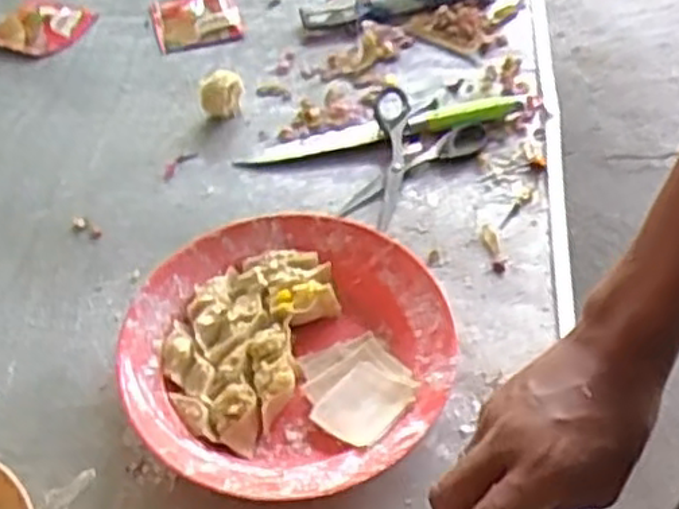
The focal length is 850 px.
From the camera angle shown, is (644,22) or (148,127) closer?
(148,127)

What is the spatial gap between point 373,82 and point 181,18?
7.37 inches

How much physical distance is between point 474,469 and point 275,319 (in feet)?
0.633

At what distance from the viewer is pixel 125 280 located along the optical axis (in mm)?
610

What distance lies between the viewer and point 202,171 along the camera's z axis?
0.678 meters

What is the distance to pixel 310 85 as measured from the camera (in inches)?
29.29

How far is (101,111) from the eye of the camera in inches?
28.09

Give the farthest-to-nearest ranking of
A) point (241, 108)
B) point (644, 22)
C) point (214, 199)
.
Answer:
point (644, 22)
point (241, 108)
point (214, 199)

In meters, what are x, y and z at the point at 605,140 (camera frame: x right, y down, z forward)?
(0.524, -0.224, 1.684)

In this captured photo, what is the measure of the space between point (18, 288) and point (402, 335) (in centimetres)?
27.6

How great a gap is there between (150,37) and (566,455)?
552mm

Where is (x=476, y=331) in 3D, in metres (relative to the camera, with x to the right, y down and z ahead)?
(0.094, 0.053, 0.585)

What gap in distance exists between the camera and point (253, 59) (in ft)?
2.509

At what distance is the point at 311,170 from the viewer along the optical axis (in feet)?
2.222

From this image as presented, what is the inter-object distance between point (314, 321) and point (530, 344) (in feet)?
0.483

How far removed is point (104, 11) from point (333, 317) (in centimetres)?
40.5

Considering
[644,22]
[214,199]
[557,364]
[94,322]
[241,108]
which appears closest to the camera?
[557,364]

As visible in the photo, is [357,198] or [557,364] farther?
[357,198]

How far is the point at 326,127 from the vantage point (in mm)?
712

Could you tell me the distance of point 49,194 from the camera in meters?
0.659

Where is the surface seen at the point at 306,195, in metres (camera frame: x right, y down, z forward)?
(-0.026, -0.045, 0.660)

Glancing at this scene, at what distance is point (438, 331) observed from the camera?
550mm

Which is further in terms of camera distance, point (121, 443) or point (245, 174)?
point (245, 174)
